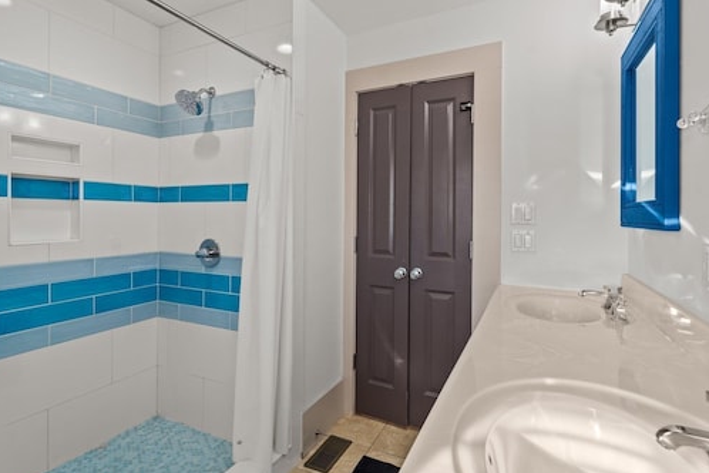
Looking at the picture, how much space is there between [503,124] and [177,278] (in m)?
2.05

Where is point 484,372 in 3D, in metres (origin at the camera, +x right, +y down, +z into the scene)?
(0.29, 0.30, 0.84)

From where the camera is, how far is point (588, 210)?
1750 millimetres

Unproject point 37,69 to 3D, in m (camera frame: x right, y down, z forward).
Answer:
(-1.47, -0.78, 1.68)

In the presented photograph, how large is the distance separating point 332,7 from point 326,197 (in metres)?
1.03

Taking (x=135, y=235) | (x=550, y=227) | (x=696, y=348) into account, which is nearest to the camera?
(x=696, y=348)

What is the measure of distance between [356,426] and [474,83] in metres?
2.02

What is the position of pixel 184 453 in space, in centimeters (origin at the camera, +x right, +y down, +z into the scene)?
(-90, 114, 199)

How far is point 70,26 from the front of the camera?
180 cm

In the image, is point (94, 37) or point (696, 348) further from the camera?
point (94, 37)

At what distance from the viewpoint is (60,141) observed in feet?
5.86

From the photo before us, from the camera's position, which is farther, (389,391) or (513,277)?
(389,391)

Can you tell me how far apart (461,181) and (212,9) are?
1735mm

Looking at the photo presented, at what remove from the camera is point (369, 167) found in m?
2.23

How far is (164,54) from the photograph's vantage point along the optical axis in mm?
2264

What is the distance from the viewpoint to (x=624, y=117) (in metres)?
1.55

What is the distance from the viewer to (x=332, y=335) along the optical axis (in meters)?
2.24

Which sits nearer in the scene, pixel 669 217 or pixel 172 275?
pixel 669 217

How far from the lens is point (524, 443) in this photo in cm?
65

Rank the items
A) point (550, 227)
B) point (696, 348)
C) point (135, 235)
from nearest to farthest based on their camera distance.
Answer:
point (696, 348), point (550, 227), point (135, 235)

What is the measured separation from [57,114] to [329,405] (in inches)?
81.3

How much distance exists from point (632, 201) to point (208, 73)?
221 cm

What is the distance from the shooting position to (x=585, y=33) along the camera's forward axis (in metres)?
1.73
